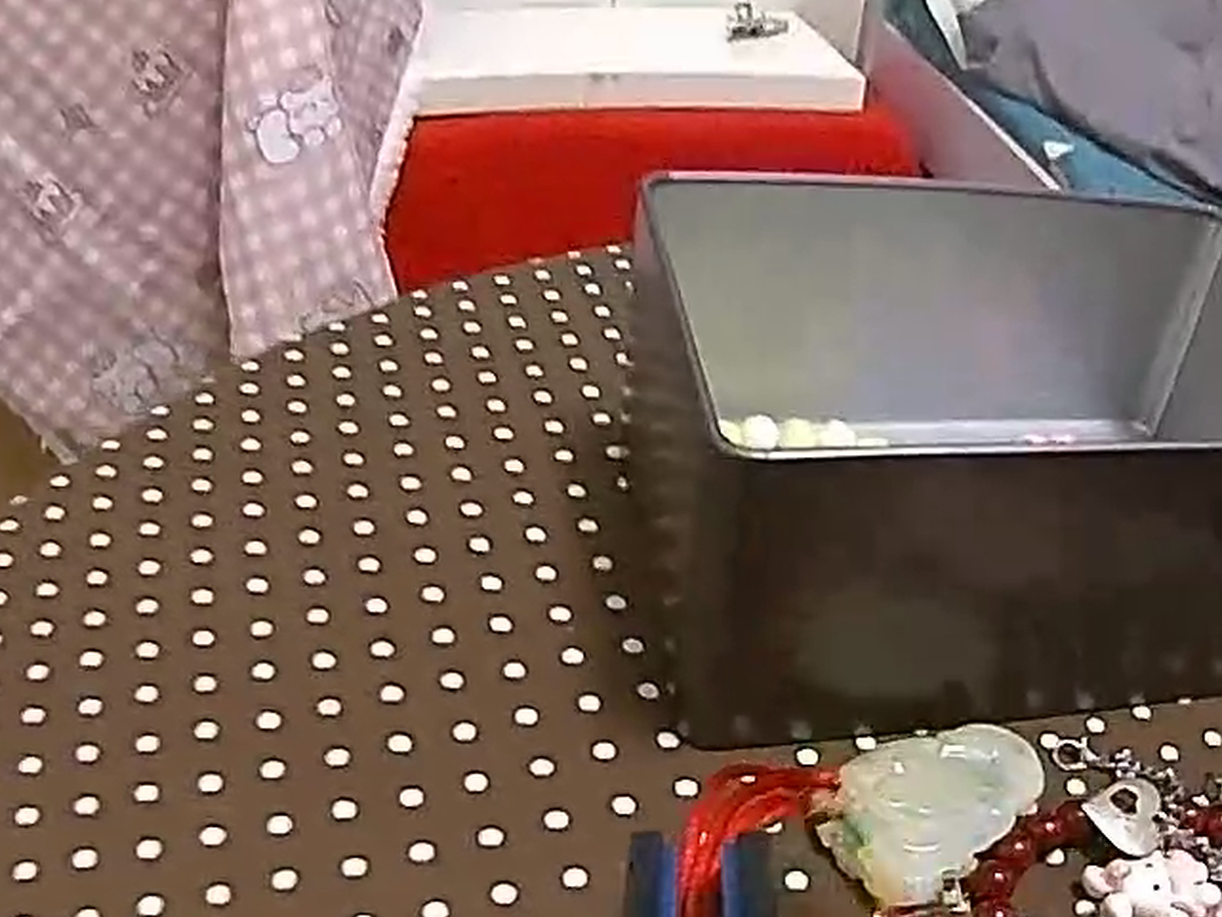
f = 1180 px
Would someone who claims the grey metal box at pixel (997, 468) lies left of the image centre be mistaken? Yes.
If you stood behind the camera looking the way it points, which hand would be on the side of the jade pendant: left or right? Right.
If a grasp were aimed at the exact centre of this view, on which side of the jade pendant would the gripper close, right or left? Left.
